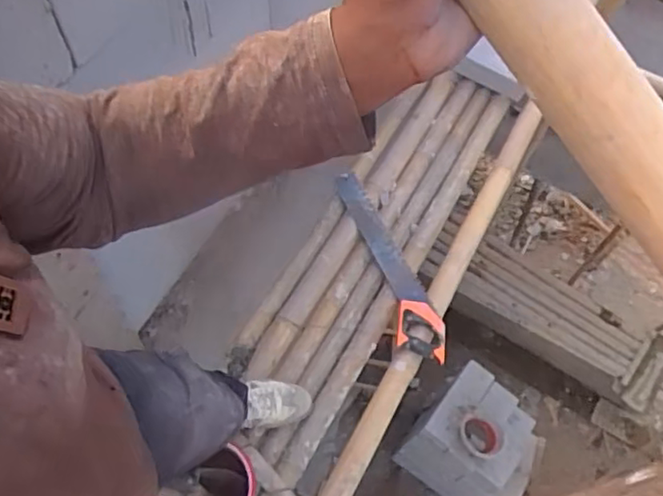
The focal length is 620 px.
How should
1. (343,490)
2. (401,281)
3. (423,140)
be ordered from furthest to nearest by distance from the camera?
(423,140) → (401,281) → (343,490)

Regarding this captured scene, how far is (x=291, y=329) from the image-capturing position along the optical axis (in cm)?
146.2

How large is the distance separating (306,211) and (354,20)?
4.120 ft

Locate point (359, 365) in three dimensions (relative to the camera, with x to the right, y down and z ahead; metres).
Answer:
(0.066, 0.271, 1.440)

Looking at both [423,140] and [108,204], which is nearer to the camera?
[108,204]

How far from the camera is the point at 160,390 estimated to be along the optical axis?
70.1 centimetres

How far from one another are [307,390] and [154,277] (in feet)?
1.429

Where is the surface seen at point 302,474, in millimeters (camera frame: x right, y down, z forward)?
(-62, 484, 1332)

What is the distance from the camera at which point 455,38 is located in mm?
355

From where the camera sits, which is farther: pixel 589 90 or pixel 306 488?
pixel 306 488

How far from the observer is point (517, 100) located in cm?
178.5

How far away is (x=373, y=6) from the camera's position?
335mm

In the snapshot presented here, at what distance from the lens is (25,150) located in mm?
335

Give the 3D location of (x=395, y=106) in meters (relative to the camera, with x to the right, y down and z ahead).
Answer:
(0.185, -0.406, 1.794)

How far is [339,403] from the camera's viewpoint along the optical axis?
55.21 inches

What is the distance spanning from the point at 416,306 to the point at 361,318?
135 mm

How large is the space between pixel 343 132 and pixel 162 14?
785 mm

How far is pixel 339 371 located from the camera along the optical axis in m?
1.434

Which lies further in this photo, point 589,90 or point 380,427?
point 380,427

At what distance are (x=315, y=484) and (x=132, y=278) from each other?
23.40 inches

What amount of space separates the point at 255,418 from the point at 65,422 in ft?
3.352

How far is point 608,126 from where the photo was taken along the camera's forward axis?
34.3cm

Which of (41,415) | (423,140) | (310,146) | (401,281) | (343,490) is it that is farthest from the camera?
(423,140)
